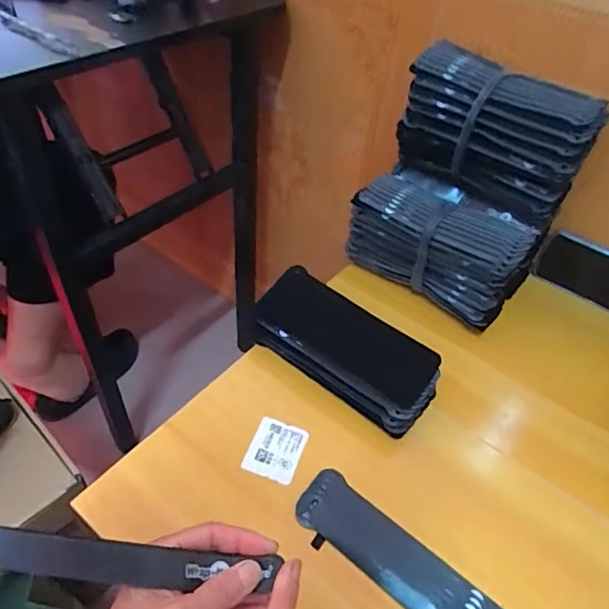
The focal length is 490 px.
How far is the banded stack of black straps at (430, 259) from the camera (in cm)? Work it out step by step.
Opposite edges: (354, 195), (519, 287)
Actual span ≈ 23.8 cm
Span in pixels = sqrt((519 - 354)^2 + (287 - 195)^2) = 189 px
Depth = focal length * actual span / span in pixels = 490 * 23.8 / 189 = 61.7 cm
